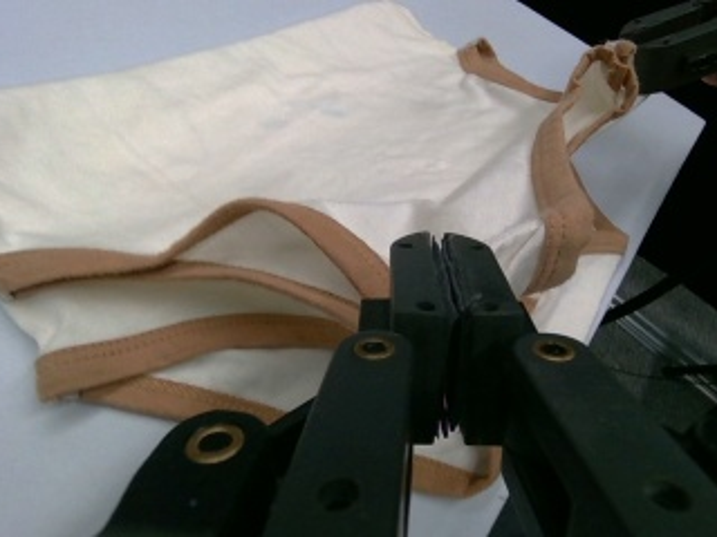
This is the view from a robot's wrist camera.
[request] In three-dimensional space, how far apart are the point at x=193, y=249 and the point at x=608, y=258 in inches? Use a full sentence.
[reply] The actual distance between the point at x=193, y=249 and the point at x=608, y=258 is close to 7.7 in.
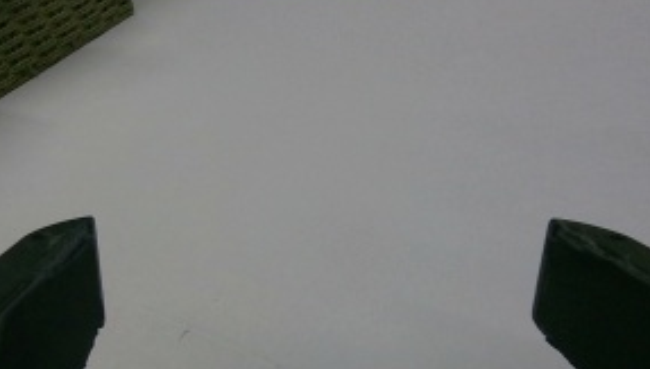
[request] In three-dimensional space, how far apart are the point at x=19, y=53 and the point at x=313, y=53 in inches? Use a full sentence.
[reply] The actual distance between the point at x=19, y=53 and the point at x=313, y=53 is close to 10.2 in.
